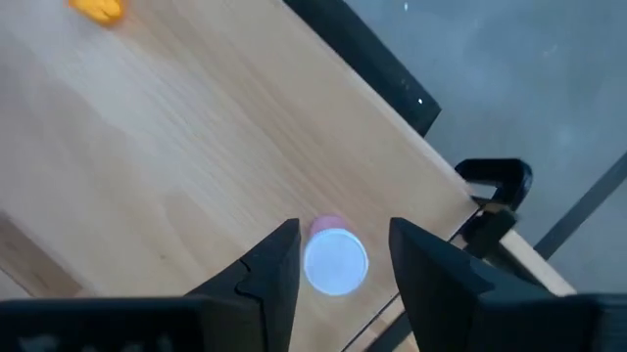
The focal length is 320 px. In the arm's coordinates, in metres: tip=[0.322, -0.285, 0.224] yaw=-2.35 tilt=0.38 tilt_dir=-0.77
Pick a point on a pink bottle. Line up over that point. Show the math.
Pink bottle: pixel (334, 259)
Where the gripper would land: (337, 210)
Error right in the image ≈ -0.004 m
Error up in the image ≈ -0.014 m
Image right, in the arm's axes = (cos(yaw), sin(yaw)) = (cos(-2.35), sin(-2.35)) = (-0.703, -0.711)
Image up, in the arm's axes = (-sin(yaw), cos(yaw)) = (0.711, -0.703)
Move = error right × image right + error up × image up = -0.004 × (-0.703, -0.711) + (-0.014) × (0.711, -0.703) = (-0.007, 0.013) m
New position = tip + move = (0.322, -0.285) + (-0.007, 0.013) = (0.315, -0.272) m
Length of the move = √((-0.007)² + 0.013²) = 0.015 m
Lined up before moving (within 0.02 m)? 0.015 < 0.02, so yes
